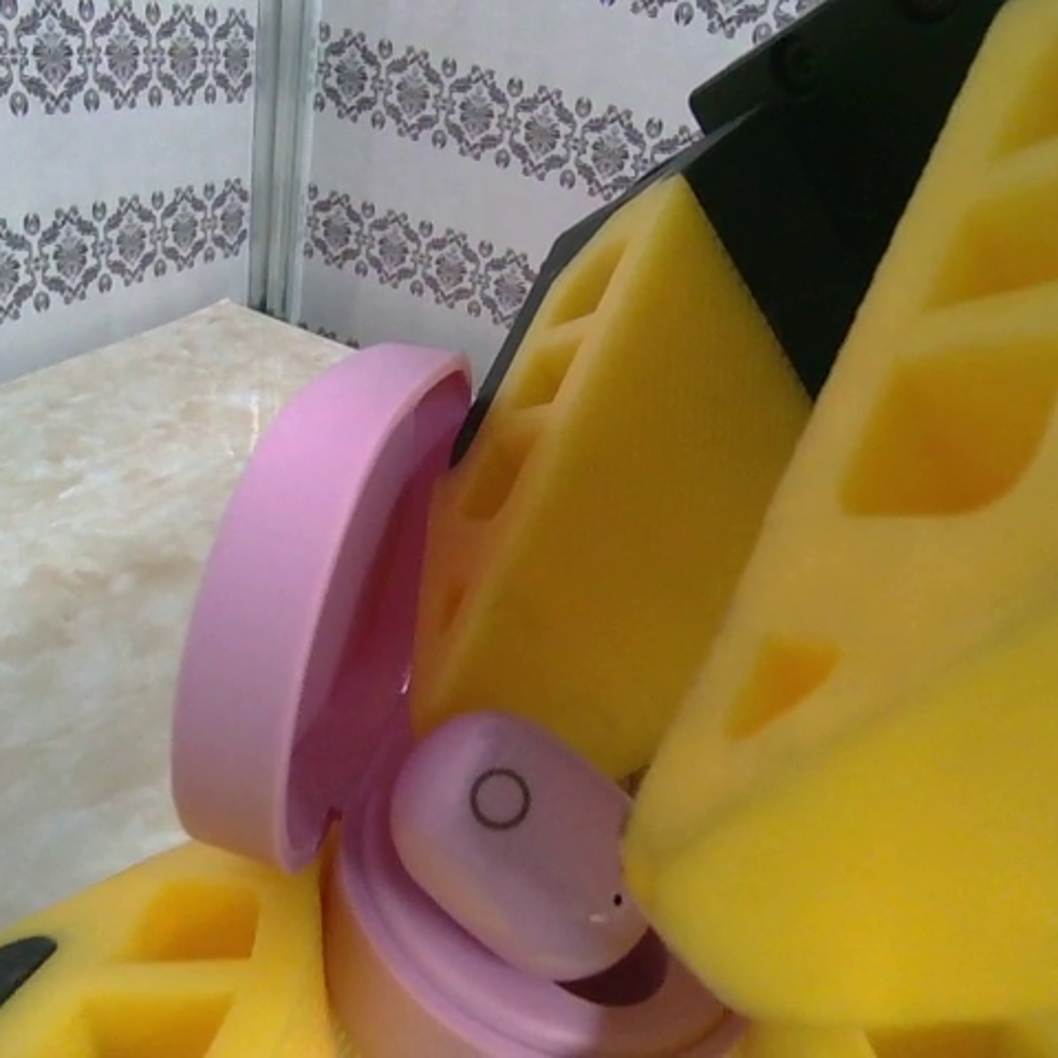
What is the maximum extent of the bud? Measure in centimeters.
Roughly 2.1cm
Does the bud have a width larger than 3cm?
No
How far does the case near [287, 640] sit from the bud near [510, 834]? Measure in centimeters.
Roughly 2.1cm
